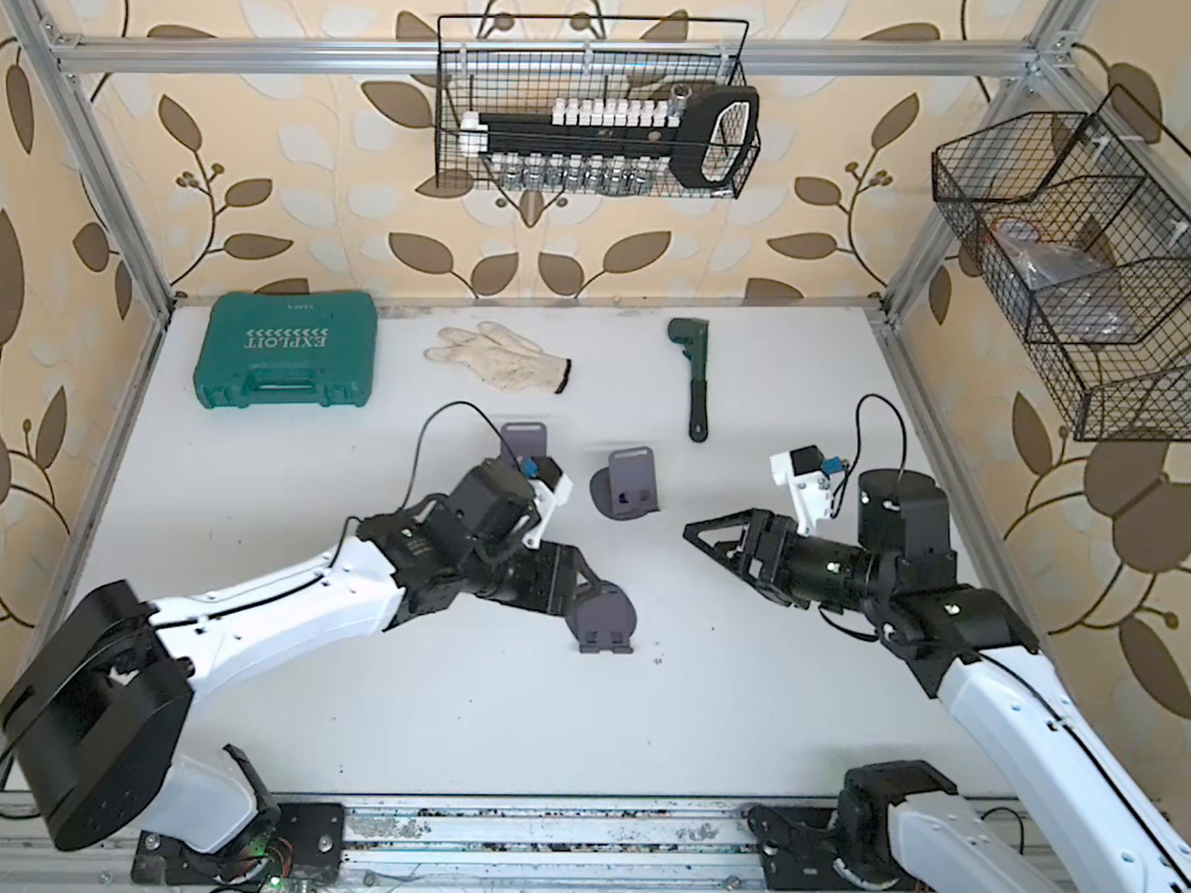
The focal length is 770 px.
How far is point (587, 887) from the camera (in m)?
0.74
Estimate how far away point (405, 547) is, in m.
0.61
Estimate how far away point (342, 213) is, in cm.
113.0
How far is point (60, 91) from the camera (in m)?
0.95
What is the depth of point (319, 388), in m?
1.07
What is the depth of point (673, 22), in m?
0.91
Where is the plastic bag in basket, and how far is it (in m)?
(1075, 292), 0.710 m
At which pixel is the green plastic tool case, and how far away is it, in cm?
(257, 347), 111.3 cm
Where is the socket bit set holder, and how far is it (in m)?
(691, 137), 0.845 m
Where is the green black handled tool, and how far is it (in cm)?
(693, 337), 116.5 cm
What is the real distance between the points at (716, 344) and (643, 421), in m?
0.20
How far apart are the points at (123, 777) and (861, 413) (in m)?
0.63
